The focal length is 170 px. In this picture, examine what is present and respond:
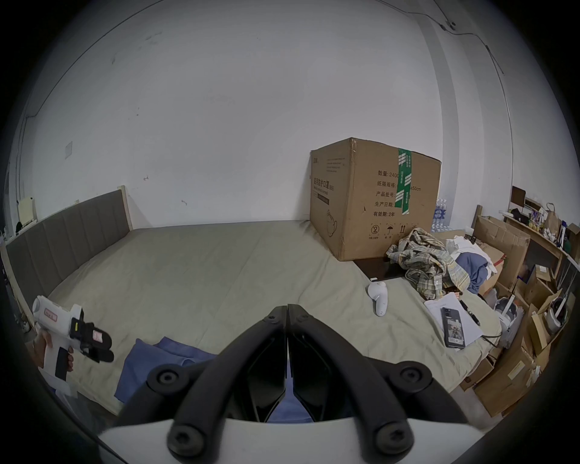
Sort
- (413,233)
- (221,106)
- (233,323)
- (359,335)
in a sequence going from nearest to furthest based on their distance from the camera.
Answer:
(359,335)
(233,323)
(413,233)
(221,106)

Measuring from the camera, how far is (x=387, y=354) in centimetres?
29.2

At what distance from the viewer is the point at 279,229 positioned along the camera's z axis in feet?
3.42

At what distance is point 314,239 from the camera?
91.8 centimetres

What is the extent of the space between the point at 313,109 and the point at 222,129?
0.63 metres

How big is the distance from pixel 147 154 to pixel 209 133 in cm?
54.3

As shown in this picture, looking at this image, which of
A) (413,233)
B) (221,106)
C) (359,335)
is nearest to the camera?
(359,335)

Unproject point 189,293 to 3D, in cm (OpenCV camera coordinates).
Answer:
(-33.0, 20.0, 48.1)

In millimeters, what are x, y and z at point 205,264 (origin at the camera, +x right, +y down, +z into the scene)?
(-350, 134, 648)

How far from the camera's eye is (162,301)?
16.72 inches

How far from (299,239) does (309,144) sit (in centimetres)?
65.6

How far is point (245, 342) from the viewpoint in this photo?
0.214 feet

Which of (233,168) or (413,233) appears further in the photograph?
(233,168)

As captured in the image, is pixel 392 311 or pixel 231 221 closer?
pixel 392 311

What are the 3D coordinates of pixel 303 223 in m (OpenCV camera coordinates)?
(0.093, -0.062, 1.172)

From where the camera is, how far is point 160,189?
102.7 centimetres

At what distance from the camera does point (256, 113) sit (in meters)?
0.94

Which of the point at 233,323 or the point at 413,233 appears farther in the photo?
the point at 413,233

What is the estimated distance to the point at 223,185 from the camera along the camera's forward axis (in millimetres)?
1096

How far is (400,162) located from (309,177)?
66.8 cm

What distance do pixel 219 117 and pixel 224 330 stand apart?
1189mm

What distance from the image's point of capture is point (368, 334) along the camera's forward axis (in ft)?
1.17

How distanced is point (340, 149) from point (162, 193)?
123.5 centimetres
